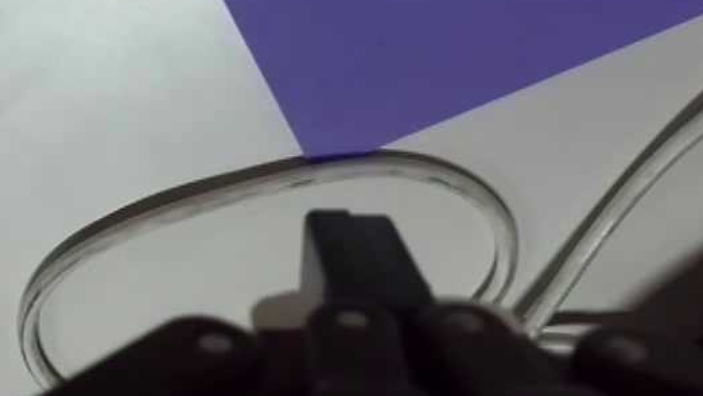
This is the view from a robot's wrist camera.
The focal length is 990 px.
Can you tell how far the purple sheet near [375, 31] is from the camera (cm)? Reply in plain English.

38.1 centimetres or so.

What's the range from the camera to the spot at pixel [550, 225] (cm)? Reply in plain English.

44.1 centimetres or so.

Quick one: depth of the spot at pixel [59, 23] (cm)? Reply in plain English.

It's 36.1 centimetres away.

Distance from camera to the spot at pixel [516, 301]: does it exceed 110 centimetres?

No

